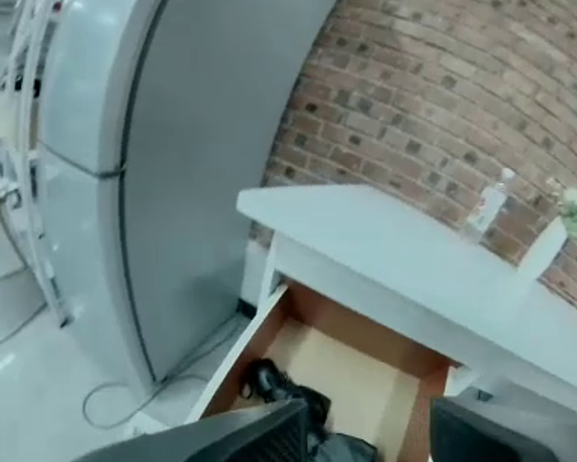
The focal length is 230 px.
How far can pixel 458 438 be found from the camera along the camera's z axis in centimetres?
3.9

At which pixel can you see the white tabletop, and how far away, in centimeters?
[391, 252], 22.7 centimeters

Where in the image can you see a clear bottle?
(488, 203)

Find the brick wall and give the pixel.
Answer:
(514, 38)

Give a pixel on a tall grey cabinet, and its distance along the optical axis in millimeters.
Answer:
(203, 100), 489 millimeters

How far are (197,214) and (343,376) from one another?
525 mm

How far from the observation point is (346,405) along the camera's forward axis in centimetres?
27.9

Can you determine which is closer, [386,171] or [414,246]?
[414,246]

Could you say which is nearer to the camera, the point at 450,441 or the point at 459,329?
the point at 450,441

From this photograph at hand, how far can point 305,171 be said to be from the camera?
0.822 m

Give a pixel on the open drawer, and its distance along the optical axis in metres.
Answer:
(358,368), 0.321 metres

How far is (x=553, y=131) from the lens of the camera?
1.298ft

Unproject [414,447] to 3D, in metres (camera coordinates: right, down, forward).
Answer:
(0.151, 0.291, 0.187)

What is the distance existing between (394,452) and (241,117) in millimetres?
783

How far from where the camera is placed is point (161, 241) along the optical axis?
544 millimetres

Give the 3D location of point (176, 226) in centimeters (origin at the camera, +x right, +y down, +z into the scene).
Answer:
(-27.1, -1.8, 57.5)

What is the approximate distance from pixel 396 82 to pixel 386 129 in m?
0.151

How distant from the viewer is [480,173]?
54.2cm

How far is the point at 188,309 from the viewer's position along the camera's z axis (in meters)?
0.718

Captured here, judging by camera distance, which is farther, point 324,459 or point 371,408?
point 371,408

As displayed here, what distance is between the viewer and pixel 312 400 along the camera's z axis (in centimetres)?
26.0

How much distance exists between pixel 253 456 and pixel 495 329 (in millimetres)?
219
